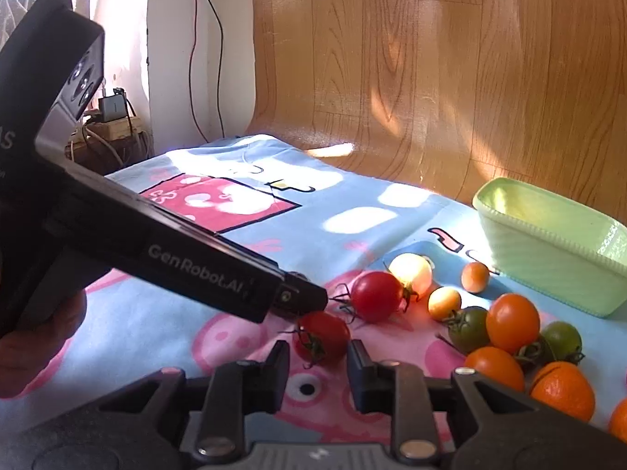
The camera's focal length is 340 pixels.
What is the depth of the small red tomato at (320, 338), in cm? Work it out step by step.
Actual size: about 2.2 cm
Opposite edges: (313, 363), (329, 313)
Apparent size = sqrt((329 - 313)^2 + (363 - 313)^2) = 52 px
Depth = focal length * actual size / apparent size = 340 * 2.2 / 52 = 14.4 cm
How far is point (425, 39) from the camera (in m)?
0.360
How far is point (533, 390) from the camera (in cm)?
13.1
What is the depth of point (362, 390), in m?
0.096
